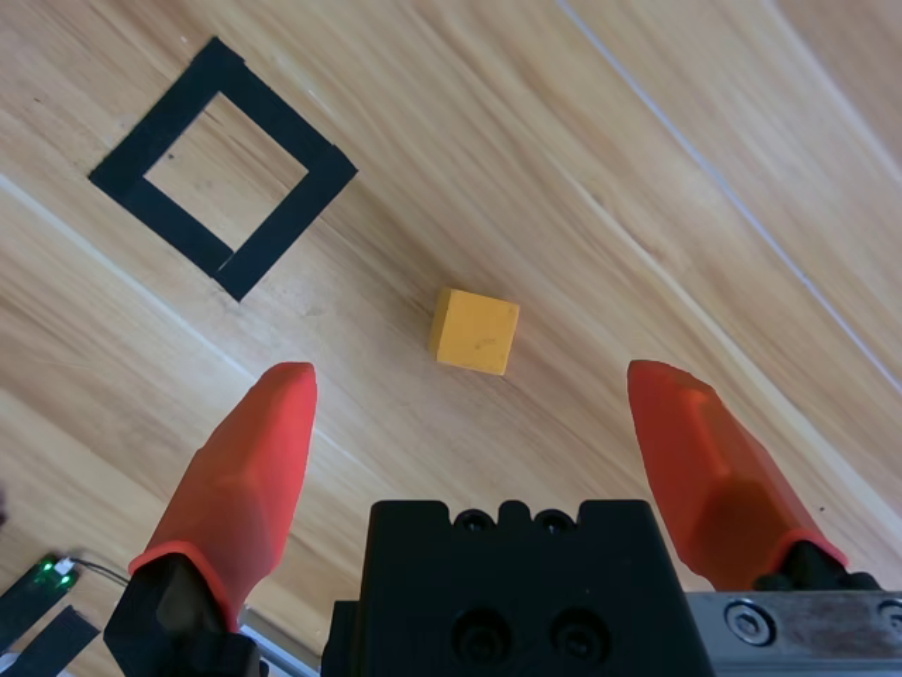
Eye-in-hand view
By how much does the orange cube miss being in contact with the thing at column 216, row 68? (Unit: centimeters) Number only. 8
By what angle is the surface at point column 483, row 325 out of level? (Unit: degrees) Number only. 1
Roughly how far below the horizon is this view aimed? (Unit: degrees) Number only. 78
